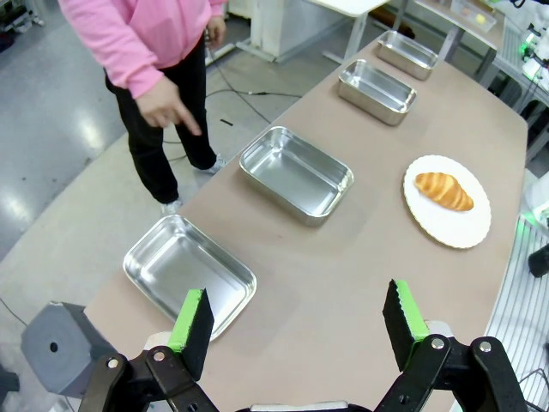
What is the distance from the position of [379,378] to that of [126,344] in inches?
15.83

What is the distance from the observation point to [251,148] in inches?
21.63

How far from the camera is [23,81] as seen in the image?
6.634ft

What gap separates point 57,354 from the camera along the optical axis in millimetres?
757

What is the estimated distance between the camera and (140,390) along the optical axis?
8.9cm

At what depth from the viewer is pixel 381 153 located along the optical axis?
0.639 m

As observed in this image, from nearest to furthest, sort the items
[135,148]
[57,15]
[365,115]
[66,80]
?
[365,115] < [135,148] < [66,80] < [57,15]

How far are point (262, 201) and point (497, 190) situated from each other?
0.570 m

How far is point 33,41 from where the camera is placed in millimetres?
2349

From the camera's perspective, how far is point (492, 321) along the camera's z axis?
61.0cm

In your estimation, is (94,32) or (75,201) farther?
(75,201)

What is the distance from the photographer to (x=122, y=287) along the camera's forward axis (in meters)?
0.462

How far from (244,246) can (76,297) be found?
50.10 inches

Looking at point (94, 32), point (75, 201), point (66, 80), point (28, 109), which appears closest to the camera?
point (94, 32)

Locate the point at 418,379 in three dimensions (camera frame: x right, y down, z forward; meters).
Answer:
(0.042, 0.049, 0.075)

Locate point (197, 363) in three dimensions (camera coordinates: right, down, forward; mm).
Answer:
(-30, 60, 110)

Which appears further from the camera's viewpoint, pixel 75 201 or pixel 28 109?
pixel 28 109

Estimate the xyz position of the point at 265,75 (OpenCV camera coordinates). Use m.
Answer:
(-0.064, -0.960, 2.081)

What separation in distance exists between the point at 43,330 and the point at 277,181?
93.6cm

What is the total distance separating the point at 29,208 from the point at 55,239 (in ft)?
1.117

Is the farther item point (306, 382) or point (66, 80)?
point (66, 80)

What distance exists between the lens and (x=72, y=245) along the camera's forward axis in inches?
55.53

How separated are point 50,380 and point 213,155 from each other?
1.250m
